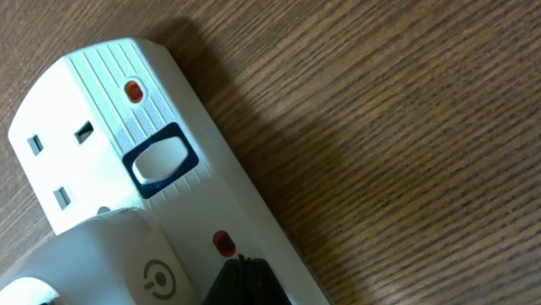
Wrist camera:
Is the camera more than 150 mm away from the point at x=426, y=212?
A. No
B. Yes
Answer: A. No
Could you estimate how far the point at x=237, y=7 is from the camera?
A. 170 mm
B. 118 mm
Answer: B. 118 mm
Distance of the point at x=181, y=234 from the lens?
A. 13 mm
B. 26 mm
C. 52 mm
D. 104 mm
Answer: D. 104 mm
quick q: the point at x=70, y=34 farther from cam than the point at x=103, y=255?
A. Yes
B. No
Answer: A. Yes
